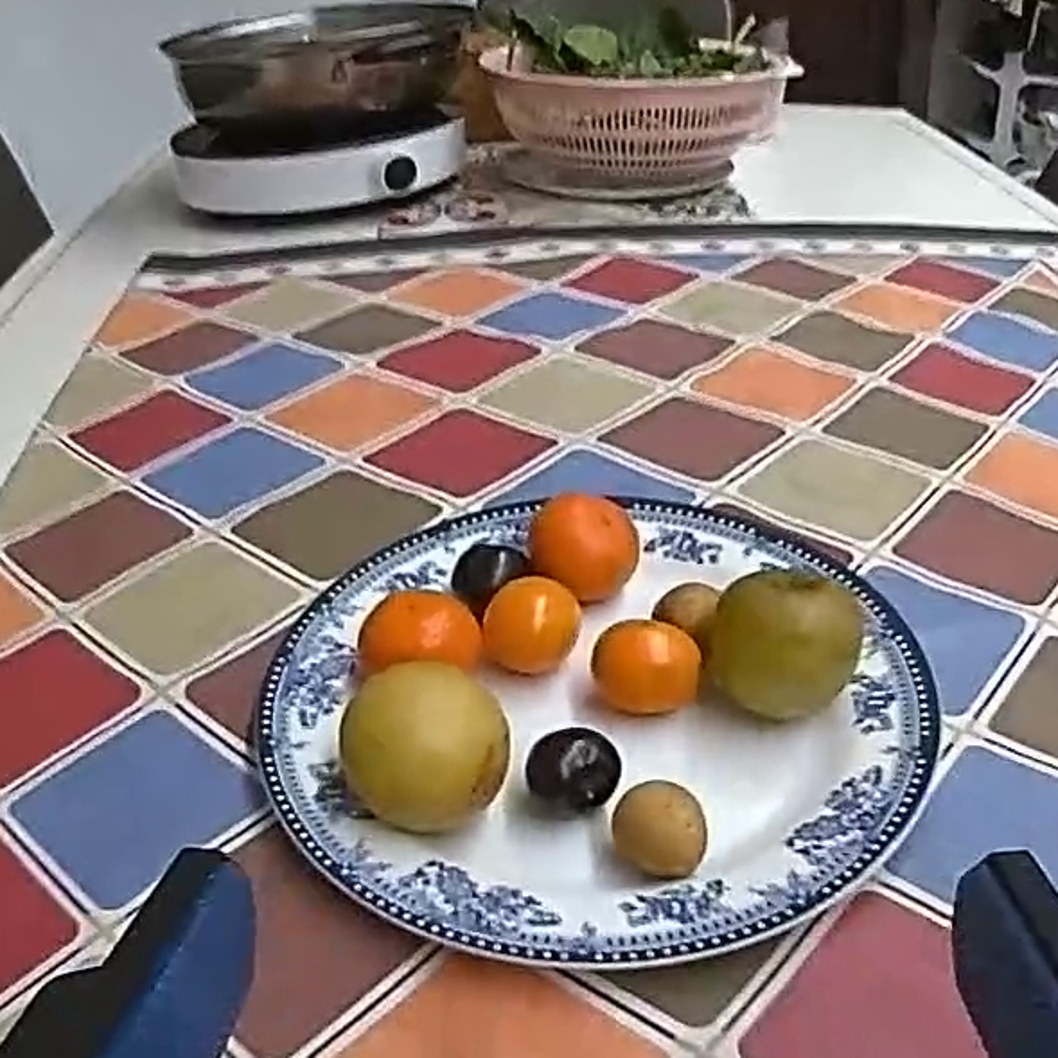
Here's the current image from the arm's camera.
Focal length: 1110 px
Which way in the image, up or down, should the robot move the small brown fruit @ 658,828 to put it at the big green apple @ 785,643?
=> up
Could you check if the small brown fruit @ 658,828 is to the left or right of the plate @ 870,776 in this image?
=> left
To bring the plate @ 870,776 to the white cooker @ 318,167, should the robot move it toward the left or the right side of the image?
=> left
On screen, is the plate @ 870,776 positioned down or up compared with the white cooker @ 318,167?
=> down
